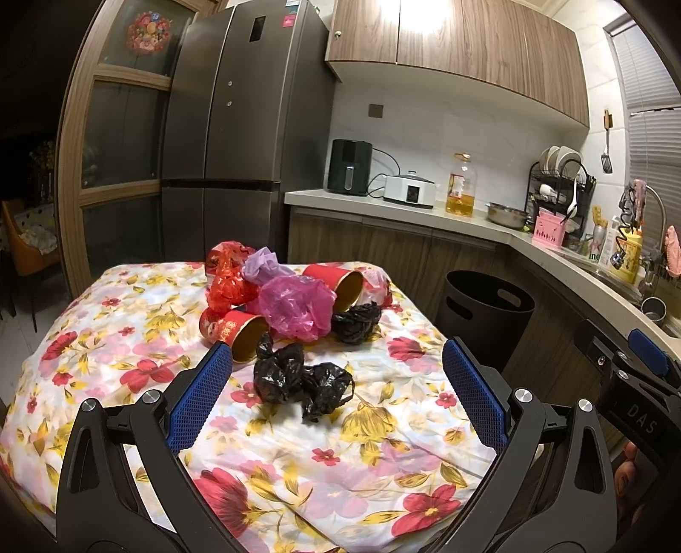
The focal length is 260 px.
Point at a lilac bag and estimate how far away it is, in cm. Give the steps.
Location: (262, 264)
Endpoints: (259, 250), (270, 280)
Apparent size = sqrt((270 - 259)**2 + (280 - 250)**2) = 32 px
Actual size ~ 4.4 cm
Depth = focal length * actual size / apparent size = 260 * 4.4 / 32 = 35.8 cm
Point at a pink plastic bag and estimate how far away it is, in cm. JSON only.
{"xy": [296, 307], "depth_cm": 34.3}
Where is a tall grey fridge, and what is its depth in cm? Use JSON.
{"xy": [238, 141], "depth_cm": 91.2}
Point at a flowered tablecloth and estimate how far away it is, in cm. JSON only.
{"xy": [128, 323], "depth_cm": 31.3}
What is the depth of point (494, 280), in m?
0.584
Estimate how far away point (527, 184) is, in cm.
126.5
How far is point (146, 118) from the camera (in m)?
0.912
